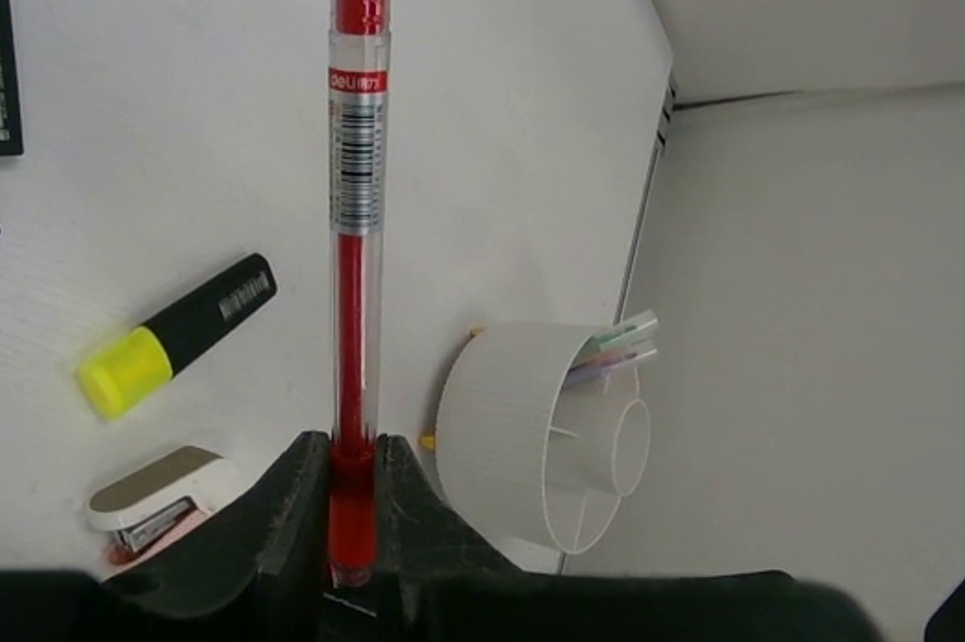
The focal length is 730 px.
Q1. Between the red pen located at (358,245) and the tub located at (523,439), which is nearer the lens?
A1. the red pen

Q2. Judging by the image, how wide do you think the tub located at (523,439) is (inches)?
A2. approximately 5.6 inches

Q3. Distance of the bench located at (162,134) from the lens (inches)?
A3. approximately 12.1 inches

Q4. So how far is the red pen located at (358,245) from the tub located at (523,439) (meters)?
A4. approximately 0.319 meters

